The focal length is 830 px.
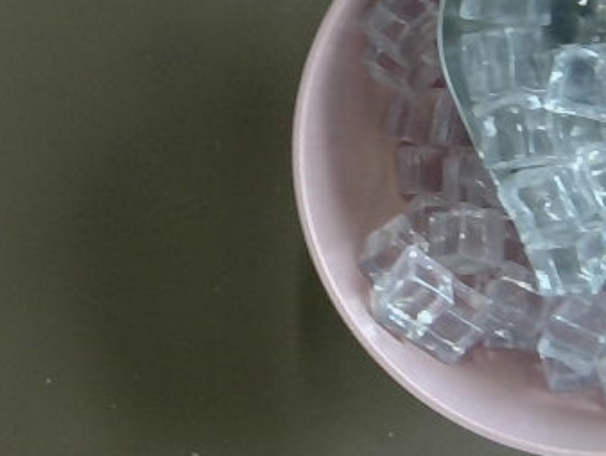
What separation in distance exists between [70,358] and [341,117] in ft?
0.56

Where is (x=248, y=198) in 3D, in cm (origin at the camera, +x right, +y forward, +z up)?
(-2.5, 37.4, 1.3)

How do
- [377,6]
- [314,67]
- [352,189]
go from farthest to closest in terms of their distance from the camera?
[352,189] > [377,6] > [314,67]

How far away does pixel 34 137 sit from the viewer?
377 mm

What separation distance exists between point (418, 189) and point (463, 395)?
90 millimetres

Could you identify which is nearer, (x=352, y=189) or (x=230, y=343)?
(x=352, y=189)

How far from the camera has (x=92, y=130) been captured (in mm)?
376

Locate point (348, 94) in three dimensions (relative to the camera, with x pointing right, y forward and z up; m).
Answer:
(0.017, 0.313, 0.051)

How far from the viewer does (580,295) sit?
0.945 ft

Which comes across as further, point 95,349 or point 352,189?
point 95,349

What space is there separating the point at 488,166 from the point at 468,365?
83 mm

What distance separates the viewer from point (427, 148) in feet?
1.11

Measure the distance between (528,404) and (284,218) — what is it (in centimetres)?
13.2

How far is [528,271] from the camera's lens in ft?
1.00

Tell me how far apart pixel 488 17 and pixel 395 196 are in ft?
0.32

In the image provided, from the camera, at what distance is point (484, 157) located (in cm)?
28.4

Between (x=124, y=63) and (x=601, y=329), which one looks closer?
(x=601, y=329)

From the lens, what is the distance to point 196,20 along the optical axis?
37.2 centimetres

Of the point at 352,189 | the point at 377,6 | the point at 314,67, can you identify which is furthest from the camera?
the point at 352,189

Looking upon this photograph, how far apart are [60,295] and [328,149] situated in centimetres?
15.5

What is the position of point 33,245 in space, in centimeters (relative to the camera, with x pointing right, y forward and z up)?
(-12.3, 37.9, -0.8)

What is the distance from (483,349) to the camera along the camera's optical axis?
33.6 cm

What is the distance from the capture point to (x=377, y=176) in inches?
13.53
